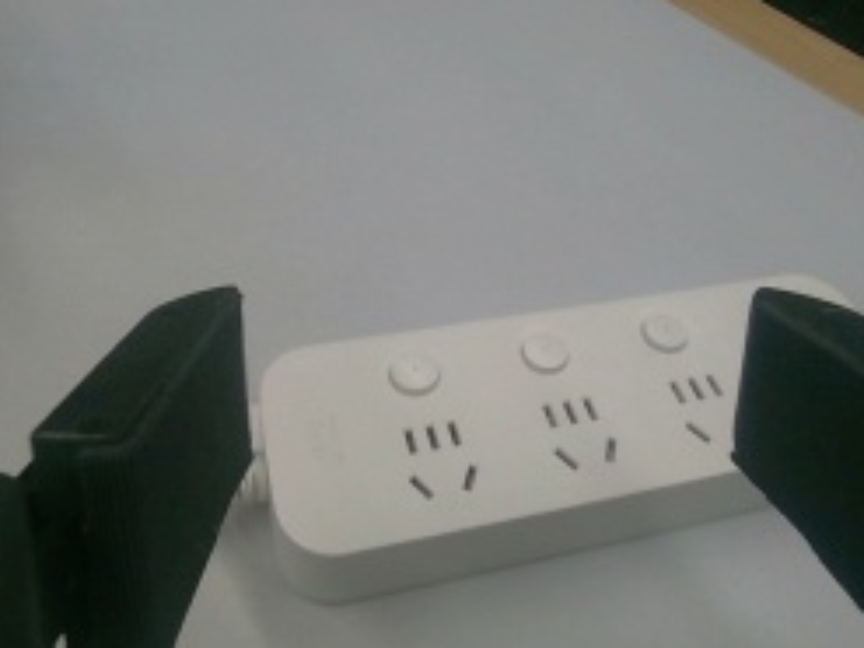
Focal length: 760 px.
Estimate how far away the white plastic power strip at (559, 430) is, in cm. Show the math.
Physical size ≈ 7.3 cm
Edges: (542, 312), (577, 548)
Size in pixels = √((577 − 542)² + (548 − 312)²) = 239 px
Depth = focal length × physical size / size in pixels = 760 × 7.3 / 239 = 23.2 cm
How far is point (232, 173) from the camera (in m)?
0.333
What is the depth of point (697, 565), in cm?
22.9
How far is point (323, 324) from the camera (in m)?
0.280
